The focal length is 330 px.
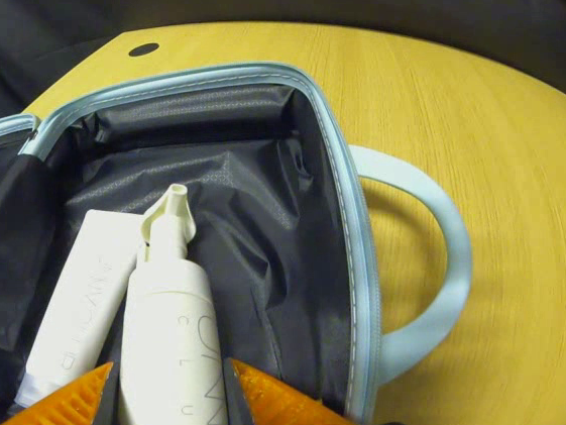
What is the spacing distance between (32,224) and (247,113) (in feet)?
0.636

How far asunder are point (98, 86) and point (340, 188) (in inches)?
17.24

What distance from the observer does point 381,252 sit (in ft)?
0.761

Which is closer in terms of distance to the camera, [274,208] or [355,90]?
[274,208]

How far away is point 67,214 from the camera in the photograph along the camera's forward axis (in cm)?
22.2

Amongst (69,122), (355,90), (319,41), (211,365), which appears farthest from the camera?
(319,41)

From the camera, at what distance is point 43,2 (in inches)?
16.00

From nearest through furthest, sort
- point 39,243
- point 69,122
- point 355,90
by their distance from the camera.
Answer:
point 39,243, point 69,122, point 355,90

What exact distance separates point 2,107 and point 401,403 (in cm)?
96.2

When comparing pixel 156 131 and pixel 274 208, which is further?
pixel 156 131

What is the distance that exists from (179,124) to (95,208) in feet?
0.354

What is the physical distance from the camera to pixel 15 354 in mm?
126

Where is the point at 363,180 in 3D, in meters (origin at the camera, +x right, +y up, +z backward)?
(0.072, 0.031, -0.274)

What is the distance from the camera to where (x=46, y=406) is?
7.3 cm

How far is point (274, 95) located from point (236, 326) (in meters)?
0.196

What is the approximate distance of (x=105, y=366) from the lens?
11.5cm

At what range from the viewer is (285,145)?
0.266 meters

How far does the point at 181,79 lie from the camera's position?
245 millimetres

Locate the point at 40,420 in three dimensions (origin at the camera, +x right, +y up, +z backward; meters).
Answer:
(-0.073, -0.082, -0.064)

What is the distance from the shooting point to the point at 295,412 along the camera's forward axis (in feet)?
0.322

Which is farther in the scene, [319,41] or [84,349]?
[319,41]

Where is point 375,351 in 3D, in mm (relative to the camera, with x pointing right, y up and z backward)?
(42, -60, -117)

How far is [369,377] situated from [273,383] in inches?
1.61
